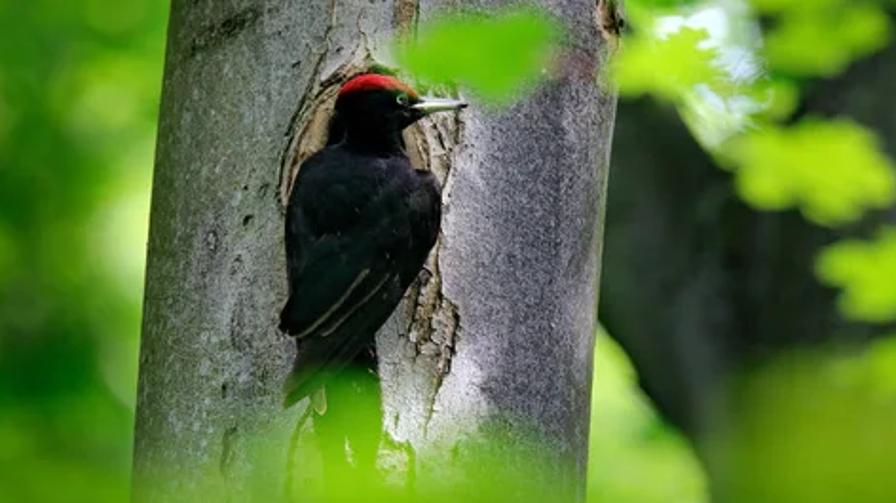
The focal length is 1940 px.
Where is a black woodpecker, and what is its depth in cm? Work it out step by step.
Location: (357, 230)
Edge pixels: (316, 405), (395, 78)
Apparent size = √((395 − 316)² + (405 − 78)²) = 336 px
True size ≈ 38.0 cm
Depth = focal length × true size ÷ apparent size = 1940 × 38.0 ÷ 336 = 219.4 cm
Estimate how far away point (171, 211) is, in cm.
225.5
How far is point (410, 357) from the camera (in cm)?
216.8
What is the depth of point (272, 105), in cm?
222.4
